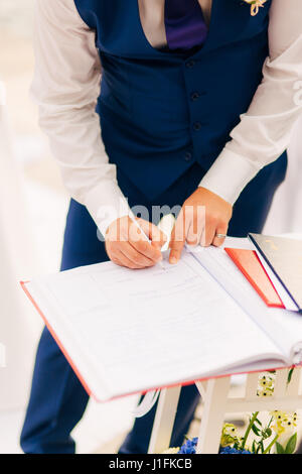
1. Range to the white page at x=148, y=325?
Around 118.4 cm.
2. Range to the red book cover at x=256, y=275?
Around 127.9 cm.
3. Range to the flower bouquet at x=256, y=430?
Around 131.8 cm.
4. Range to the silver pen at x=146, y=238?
Around 135.2 cm.
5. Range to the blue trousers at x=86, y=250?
Around 162.4 cm.
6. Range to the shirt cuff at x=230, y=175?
Around 146.7 cm.
